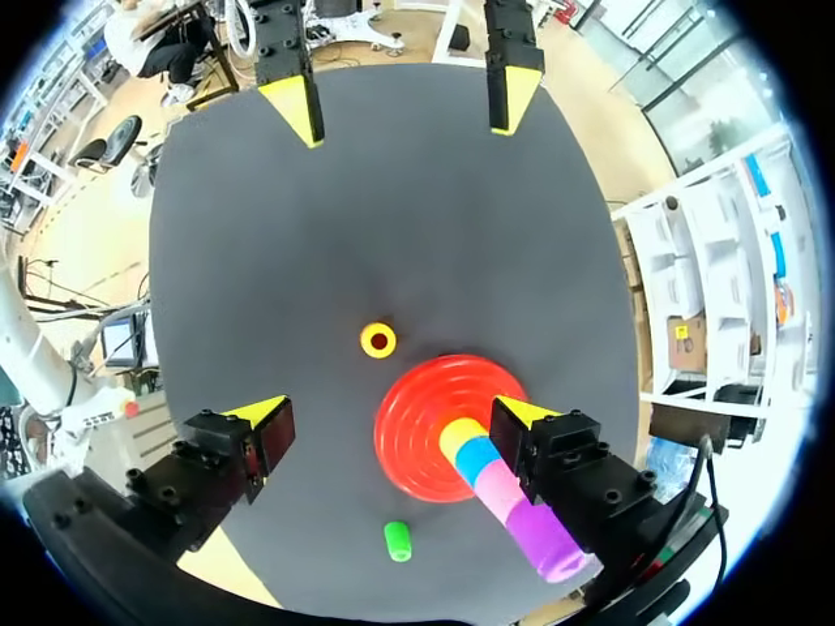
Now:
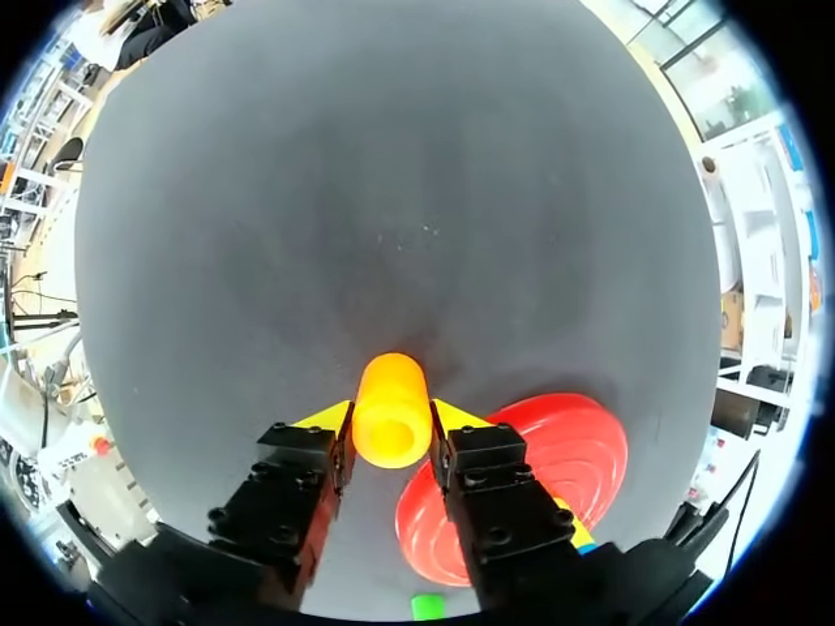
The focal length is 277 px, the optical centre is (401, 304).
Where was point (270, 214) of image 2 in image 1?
[323, 252]
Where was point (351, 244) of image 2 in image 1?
[363, 271]
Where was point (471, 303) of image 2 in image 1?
[418, 302]
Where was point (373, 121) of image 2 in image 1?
[377, 209]
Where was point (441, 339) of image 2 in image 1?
[403, 318]
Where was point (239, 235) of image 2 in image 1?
[305, 260]
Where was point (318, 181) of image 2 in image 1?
[349, 239]
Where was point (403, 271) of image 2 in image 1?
[387, 285]
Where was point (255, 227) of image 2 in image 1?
[315, 257]
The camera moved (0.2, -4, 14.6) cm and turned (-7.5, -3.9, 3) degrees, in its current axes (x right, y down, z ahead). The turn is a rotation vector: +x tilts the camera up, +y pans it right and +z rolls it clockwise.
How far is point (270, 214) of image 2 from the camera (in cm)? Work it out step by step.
Match in image 1: (323, 252)
Lens distortion: too large to triangulate
Estimated depth ~ 12.5 cm
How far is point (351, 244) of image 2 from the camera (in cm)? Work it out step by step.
Match in image 1: (363, 271)
Lens distortion: small
Without the rotation = (363, 271) rotated by (7.5, 3.9, -3) degrees = (379, 235)
Parallax in x = 379 - 351 = 28 px
Pixels from centre = 379 - 401 = -22 px
Depth = (focal length * move right - pixels from centre * move ahead) / parallax = (277 * 0.2 - (-22) * 14.6) / 28 = (55.4 - (-321.2)) / 28 = 376.6 / 28 = 13.5 cm
